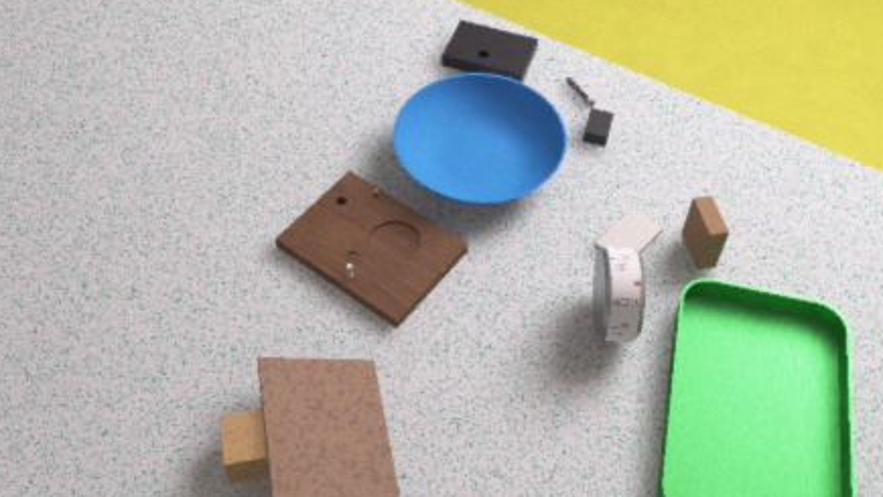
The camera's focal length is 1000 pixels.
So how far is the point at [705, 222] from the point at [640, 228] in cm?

around 8cm

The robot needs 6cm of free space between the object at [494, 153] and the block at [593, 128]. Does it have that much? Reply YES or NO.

NO

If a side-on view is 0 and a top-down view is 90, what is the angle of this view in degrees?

around 54 degrees

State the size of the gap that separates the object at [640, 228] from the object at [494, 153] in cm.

around 8cm

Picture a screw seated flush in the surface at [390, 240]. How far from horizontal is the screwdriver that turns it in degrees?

around 90 degrees

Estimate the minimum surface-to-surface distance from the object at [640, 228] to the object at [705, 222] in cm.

around 2cm

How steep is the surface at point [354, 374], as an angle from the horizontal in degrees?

around 21 degrees

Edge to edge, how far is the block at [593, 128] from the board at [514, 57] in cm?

around 9cm

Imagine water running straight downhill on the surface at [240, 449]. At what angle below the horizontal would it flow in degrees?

around 1 degree

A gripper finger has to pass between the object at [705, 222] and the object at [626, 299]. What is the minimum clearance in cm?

around 7cm

